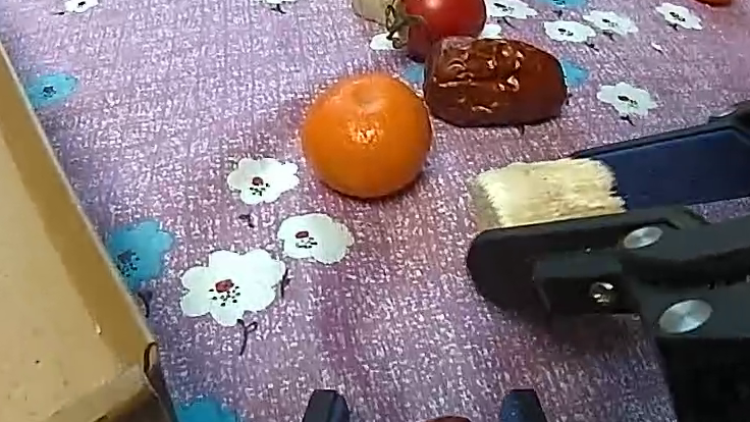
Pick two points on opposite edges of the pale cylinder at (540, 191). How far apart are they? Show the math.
True size ≈ 3.4 cm
Opposite edges: (473, 200), (613, 182)
Size in the image = √((613 − 473)² + (200 − 182)²) = 141 px
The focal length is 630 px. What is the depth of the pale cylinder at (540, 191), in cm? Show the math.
Depth = focal length × true size ÷ size in the image = 630 × 3.4 ÷ 141 = 15.2 cm
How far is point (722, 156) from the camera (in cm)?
13.6
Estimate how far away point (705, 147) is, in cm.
13.7
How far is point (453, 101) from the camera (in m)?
0.184
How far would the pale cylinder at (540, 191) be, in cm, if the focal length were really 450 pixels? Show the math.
Depth = focal length × true size ÷ size in the image = 450 × 3.4 ÷ 141 = 10.9 cm
